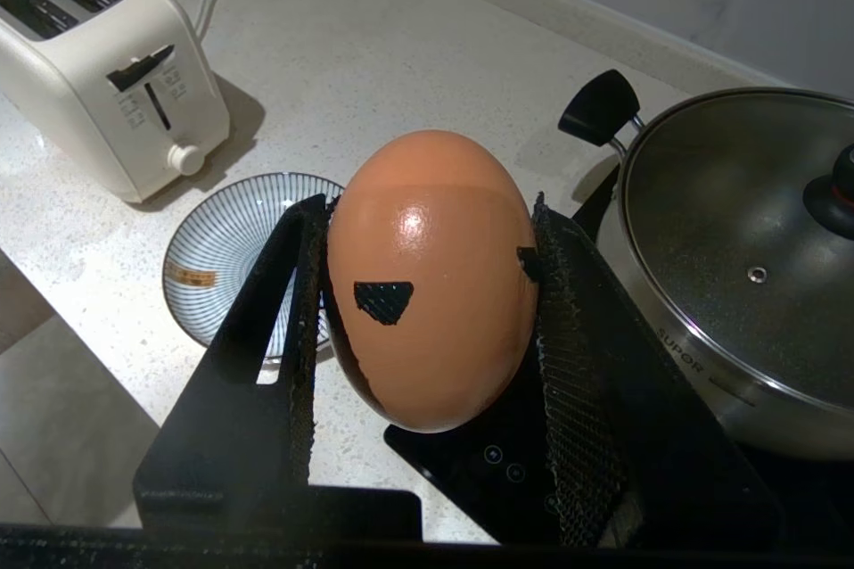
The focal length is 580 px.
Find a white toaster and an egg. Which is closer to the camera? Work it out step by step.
White toaster: pixel (80, 35), depth ≈ 43.2 cm
Egg: pixel (432, 293), depth ≈ 9.2 cm
Depths: 9.2 < 43.2
Answer: egg
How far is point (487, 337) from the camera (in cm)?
9.6
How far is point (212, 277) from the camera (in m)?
0.490
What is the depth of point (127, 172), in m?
0.491
